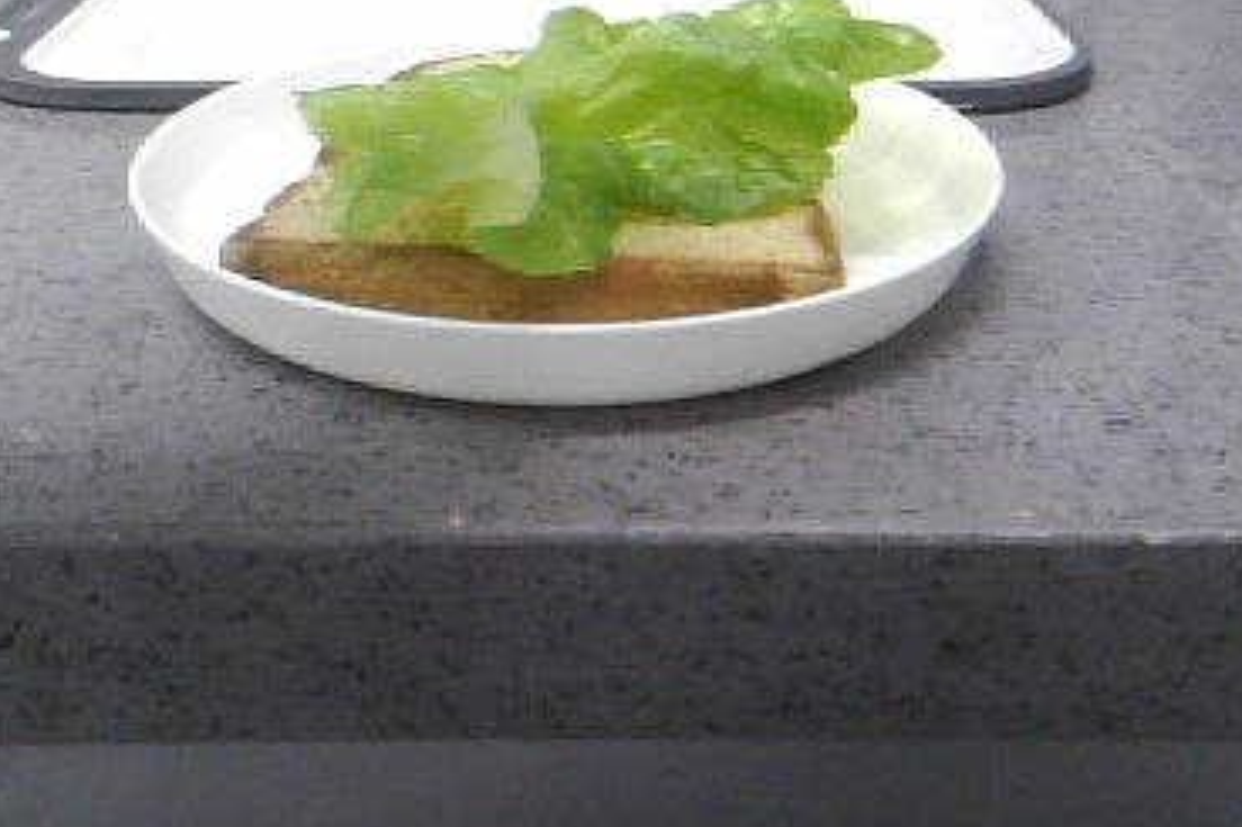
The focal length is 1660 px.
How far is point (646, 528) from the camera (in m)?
0.261
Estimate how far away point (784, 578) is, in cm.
26.1
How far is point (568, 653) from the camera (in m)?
0.267
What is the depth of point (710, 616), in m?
0.263
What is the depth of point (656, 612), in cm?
26.4
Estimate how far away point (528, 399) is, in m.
0.284
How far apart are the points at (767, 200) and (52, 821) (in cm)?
17.7
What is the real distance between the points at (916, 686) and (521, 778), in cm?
7.6
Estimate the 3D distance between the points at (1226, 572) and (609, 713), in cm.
10.1
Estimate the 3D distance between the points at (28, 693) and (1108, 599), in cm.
17.4
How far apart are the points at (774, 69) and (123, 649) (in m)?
0.160
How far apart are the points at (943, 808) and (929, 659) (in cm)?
5.3
